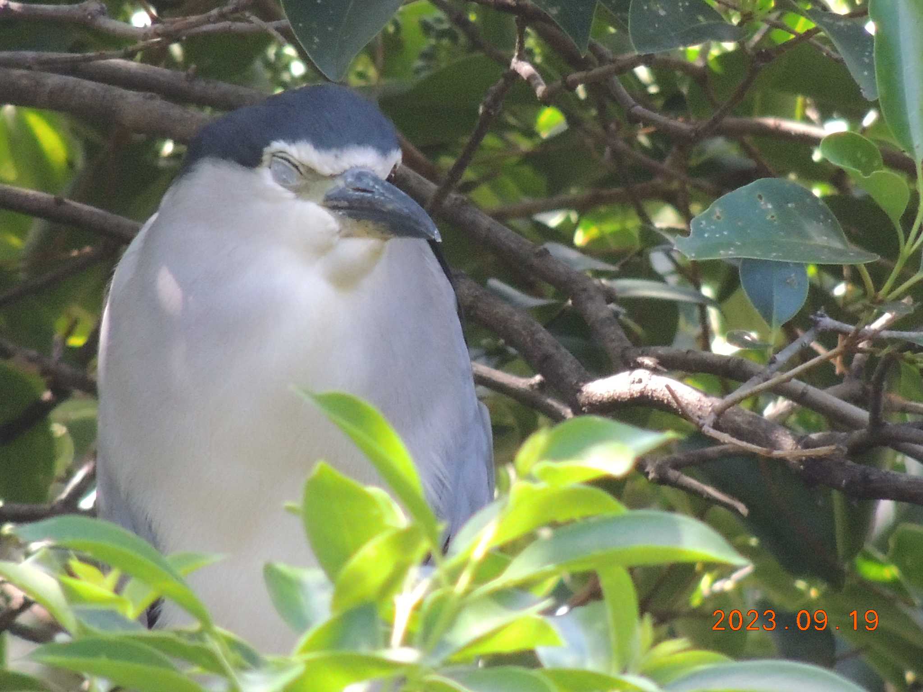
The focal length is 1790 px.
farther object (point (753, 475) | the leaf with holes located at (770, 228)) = point (753, 475)
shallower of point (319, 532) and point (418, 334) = point (319, 532)
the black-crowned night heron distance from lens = 0.699 metres
